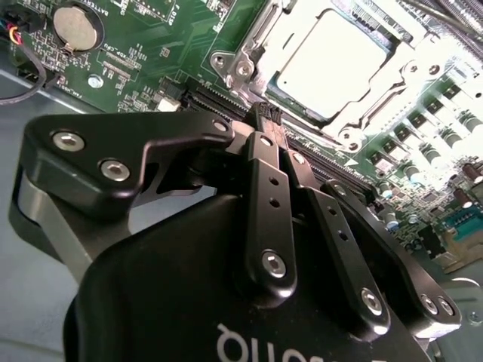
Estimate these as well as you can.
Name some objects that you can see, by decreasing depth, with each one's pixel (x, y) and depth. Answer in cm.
- cylindrical capacitor: [391, 221]; 21.1 cm
- cylindrical capacitor: [463, 199]; 19.4 cm
- cylindrical capacitor: [386, 191]; 19.3 cm
- cylindrical capacitor: [411, 172]; 18.5 cm
- cylindrical capacitor: [469, 170]; 18.3 cm
- cylindrical capacitor: [435, 159]; 17.6 cm
- cylindrical capacitor: [473, 124]; 16.3 cm
- silver screw: [95, 81]; 16.1 cm
- silver screw: [219, 60]; 15.4 cm
- silver screw: [338, 188]; 12.8 cm
- silver screw: [218, 124]; 12.0 cm
- silver screw: [445, 305]; 9.3 cm
- silver screw: [428, 303]; 8.9 cm
- silver screw: [72, 142]; 7.5 cm
- silver screw: [115, 170]; 7.5 cm
- silver screw: [372, 302]; 7.3 cm
- silver screw: [271, 262]; 6.9 cm

